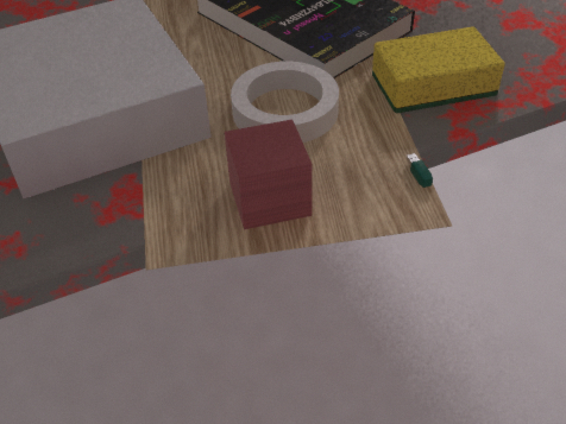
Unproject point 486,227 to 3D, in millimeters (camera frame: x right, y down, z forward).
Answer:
(503, 38, 1704)

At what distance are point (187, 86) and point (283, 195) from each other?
0.145 metres

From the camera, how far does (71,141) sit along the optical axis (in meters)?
0.609

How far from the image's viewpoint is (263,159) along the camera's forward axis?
563 mm

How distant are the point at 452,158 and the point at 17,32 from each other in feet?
1.497

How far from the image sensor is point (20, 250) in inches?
22.94

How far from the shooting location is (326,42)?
2.441 feet

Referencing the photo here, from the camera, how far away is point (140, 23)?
2.330ft

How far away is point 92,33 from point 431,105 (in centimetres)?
34.9

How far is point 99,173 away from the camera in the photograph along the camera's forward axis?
0.645 m

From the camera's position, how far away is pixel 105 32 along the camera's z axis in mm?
699

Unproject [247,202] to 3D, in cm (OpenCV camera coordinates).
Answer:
(-2.9, -0.8, 57.0)

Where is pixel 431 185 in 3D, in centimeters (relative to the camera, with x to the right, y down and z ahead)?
(13.3, -2.3, 62.1)

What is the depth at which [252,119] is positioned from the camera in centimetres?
65.9

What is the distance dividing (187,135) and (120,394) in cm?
90.0

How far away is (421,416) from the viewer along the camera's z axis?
4.450 ft
